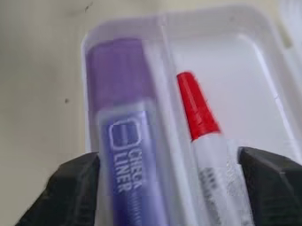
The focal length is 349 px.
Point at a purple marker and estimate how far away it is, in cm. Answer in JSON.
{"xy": [134, 206], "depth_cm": 12.3}
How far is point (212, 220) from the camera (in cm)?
13.1
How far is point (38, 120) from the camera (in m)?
0.17
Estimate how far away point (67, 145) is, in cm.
16.3
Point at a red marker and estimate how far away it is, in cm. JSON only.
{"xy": [199, 112], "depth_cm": 14.8}
